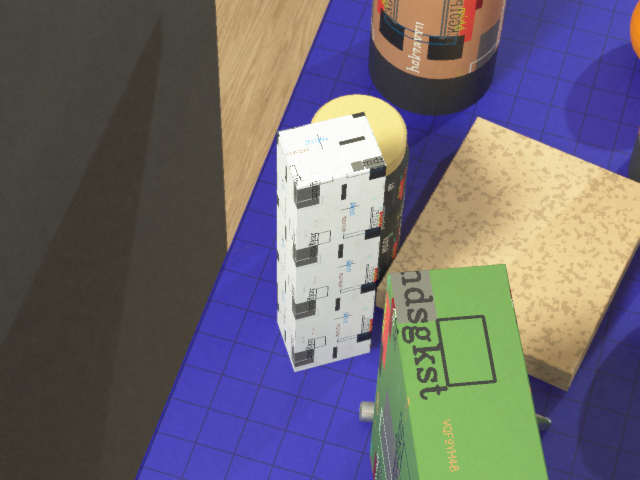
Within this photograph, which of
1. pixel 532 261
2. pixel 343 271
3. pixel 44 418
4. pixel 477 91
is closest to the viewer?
pixel 343 271

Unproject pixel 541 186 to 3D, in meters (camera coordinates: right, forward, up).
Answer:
(0.143, 1.075, 0.035)

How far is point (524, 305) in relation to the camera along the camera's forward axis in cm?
102.5

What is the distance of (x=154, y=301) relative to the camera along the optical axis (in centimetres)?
165.4

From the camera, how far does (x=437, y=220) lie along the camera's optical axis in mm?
1059

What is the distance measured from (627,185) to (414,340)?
12.85 inches

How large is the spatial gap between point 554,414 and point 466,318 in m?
0.223

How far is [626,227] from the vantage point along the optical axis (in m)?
1.059

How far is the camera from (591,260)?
1044 mm

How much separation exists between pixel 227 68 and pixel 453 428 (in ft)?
5.293

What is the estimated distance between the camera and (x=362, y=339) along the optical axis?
3.324 feet

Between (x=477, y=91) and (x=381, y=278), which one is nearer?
(x=381, y=278)

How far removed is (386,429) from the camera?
887mm

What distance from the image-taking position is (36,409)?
1355mm

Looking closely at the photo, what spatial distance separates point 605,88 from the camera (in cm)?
115.0

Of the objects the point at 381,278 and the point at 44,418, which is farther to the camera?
the point at 44,418

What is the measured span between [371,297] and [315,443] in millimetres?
97

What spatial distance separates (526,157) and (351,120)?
9.40 inches

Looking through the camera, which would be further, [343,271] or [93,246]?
[93,246]

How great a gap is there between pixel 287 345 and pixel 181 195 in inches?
25.41

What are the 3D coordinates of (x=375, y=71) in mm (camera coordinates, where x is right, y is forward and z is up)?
(38, 1134, 115)

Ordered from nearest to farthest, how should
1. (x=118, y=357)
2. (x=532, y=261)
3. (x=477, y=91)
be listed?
(x=532, y=261) → (x=477, y=91) → (x=118, y=357)

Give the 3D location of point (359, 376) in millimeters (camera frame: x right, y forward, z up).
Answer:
(24, 1021, -84)
